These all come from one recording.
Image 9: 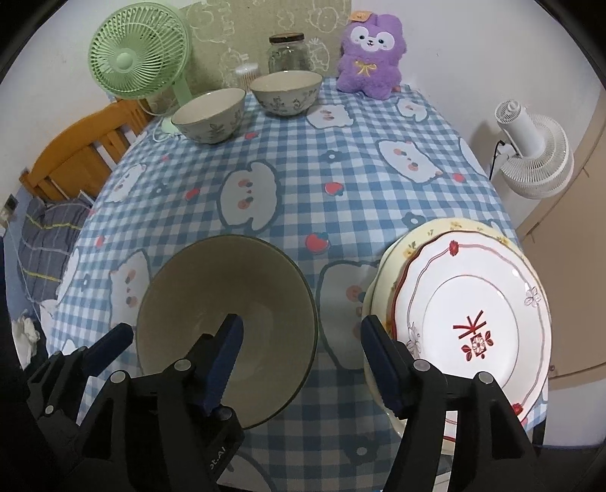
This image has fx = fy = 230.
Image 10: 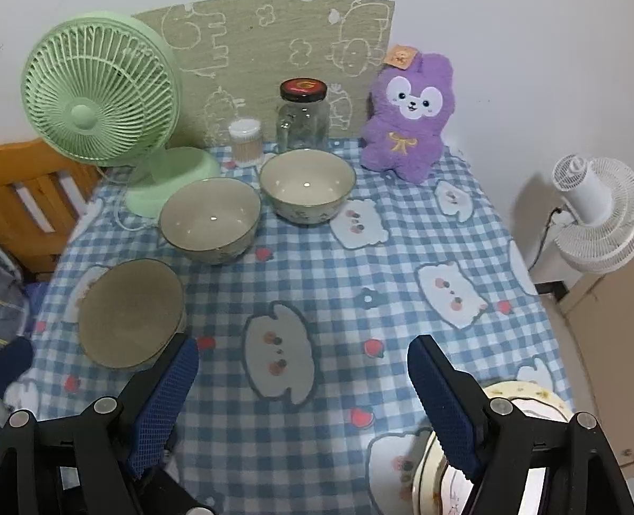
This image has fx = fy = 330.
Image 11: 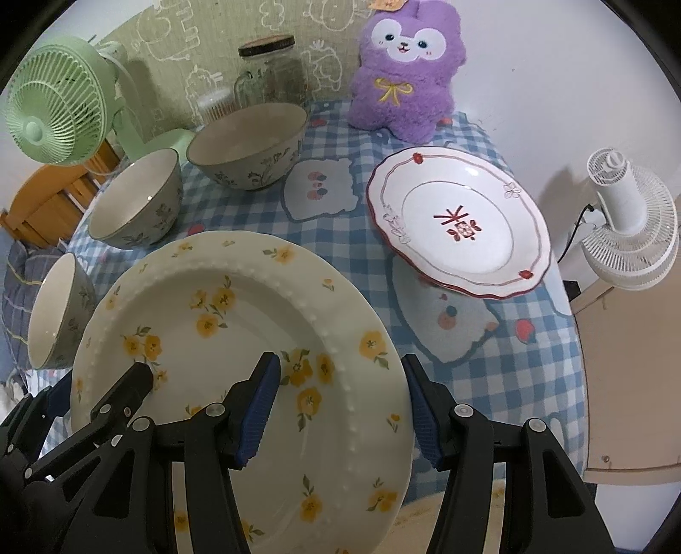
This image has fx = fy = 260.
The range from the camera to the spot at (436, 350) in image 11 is 181 millimetres.
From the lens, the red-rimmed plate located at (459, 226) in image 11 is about 223 millimetres away.
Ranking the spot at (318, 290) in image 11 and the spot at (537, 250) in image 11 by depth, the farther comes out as the spot at (537, 250) in image 11.
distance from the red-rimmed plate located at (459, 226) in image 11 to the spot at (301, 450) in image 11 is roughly 223 millimetres
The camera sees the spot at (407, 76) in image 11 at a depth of 218 millimetres.
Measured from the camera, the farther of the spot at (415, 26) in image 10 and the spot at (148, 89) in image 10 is the spot at (415, 26) in image 10.
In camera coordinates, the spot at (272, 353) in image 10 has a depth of 343 millimetres.
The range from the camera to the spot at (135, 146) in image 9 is 393 millimetres.
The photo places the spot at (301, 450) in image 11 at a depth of 105 millimetres.
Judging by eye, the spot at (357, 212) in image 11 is 238 millimetres from the camera.
